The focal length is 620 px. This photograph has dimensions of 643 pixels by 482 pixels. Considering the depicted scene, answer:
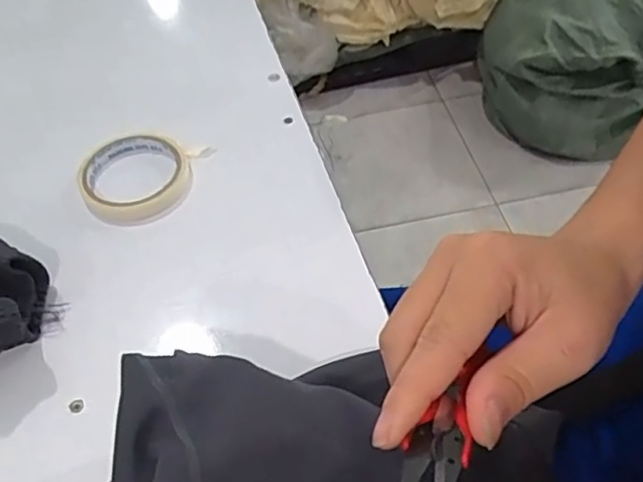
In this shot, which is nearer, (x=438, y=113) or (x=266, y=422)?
(x=266, y=422)

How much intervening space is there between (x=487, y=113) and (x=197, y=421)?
1.581m

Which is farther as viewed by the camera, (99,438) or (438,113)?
(438,113)

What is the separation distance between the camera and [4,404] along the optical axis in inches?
15.87

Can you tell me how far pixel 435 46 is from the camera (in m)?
1.762

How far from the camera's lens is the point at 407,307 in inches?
9.90

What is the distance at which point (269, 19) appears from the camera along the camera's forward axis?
1.630m

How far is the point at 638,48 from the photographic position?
1325 millimetres

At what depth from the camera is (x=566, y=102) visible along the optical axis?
1432mm

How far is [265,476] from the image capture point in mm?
290

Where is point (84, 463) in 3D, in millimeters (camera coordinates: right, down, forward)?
(-145, 136, 380)

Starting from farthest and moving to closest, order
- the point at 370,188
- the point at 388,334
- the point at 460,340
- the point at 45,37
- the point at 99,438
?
the point at 370,188
the point at 45,37
the point at 99,438
the point at 388,334
the point at 460,340

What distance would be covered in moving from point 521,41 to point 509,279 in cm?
137.8

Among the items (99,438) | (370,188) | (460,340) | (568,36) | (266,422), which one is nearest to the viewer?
(460,340)

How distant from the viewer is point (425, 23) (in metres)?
1.716

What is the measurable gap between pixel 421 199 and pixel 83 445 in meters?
1.224

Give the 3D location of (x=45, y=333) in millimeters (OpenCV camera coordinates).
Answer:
(-195, 65, 437)

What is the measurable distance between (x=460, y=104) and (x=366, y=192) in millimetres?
452

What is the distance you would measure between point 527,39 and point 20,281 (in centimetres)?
132.4

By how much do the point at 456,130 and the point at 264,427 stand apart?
1507 millimetres

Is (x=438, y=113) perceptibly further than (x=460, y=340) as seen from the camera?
Yes

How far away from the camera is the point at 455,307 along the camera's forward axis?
0.760 ft

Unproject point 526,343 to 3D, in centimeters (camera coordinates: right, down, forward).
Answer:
(7.7, 3.8, 23.4)
